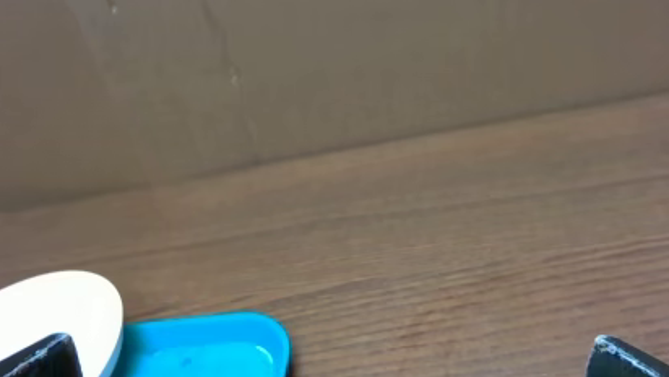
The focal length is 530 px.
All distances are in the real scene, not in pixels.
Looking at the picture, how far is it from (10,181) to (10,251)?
0.452 feet

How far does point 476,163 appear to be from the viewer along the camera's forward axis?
534 mm

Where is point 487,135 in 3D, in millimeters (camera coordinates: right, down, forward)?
(170, -59, 584)

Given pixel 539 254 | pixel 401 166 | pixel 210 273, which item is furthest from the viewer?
pixel 401 166

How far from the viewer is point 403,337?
349 mm

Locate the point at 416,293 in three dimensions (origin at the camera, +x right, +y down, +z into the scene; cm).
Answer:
(5.9, 7.5, 38.3)

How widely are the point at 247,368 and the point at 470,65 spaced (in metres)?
0.394

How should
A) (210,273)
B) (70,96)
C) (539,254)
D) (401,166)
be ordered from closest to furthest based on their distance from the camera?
(539,254) → (210,273) → (401,166) → (70,96)

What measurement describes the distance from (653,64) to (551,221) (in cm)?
27.0

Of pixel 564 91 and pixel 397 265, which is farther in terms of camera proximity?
pixel 564 91

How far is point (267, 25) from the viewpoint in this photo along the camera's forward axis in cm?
56.4

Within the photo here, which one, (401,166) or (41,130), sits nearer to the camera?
(401,166)

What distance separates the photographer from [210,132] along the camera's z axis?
636 mm

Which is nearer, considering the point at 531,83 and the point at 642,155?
the point at 642,155

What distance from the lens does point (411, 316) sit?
36.4cm

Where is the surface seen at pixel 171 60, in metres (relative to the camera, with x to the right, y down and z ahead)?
(-0.185, -0.145, 0.591)

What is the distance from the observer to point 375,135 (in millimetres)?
623

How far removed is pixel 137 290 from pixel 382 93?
32.9 cm

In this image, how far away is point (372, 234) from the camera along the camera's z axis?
0.463 meters

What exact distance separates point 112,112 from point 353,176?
1.001 feet

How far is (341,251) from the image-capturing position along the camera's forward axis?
0.453 meters

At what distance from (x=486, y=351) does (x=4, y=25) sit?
23.77 inches

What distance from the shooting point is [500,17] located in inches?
21.38
